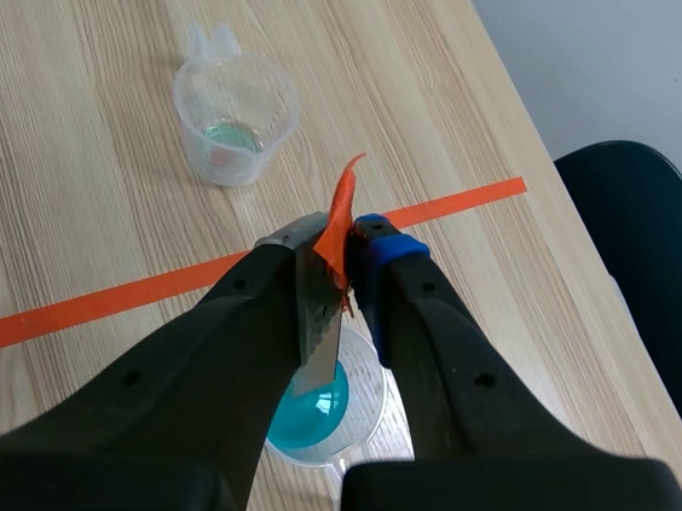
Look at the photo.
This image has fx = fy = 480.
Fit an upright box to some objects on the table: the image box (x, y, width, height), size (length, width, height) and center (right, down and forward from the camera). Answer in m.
clear measuring cup: [173, 23, 127, 163]; [0.190, 0.089, 0.089]; [-0.106, -0.149, 0.416] m

